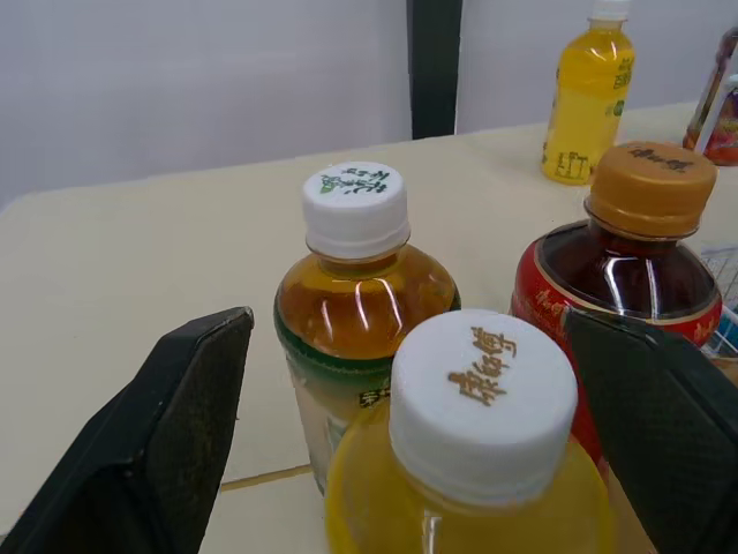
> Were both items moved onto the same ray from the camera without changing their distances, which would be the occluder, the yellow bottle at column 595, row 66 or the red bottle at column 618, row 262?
The red bottle.
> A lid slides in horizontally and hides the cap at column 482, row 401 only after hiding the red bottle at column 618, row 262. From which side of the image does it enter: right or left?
Right.
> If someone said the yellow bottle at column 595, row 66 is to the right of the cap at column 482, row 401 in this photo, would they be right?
Yes.
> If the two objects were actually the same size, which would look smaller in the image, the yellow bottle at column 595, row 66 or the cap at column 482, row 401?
The yellow bottle.
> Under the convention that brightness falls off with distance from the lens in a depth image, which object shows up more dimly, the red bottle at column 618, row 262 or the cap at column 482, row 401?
The red bottle.
